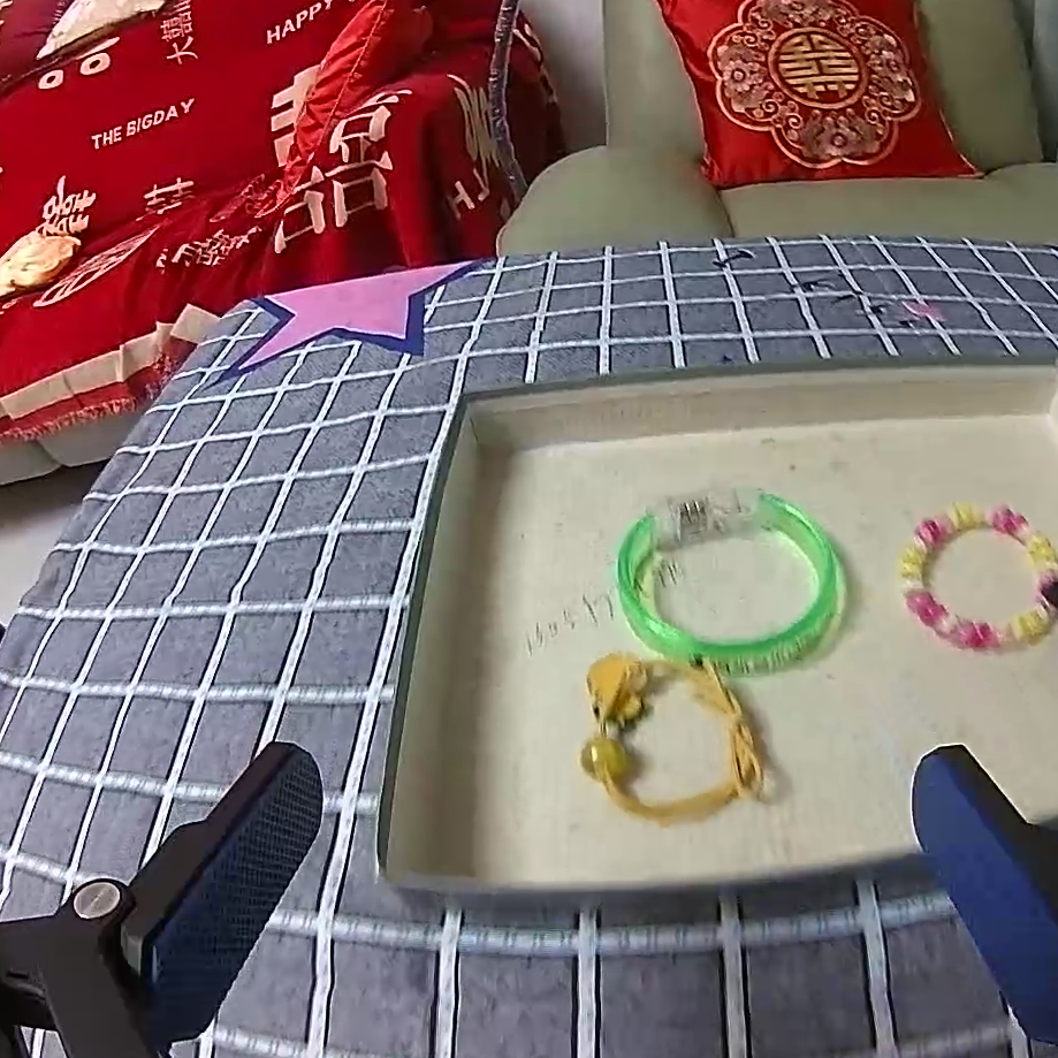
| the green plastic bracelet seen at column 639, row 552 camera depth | 26 centimeters. |
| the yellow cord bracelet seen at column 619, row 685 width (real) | 5 centimeters. |
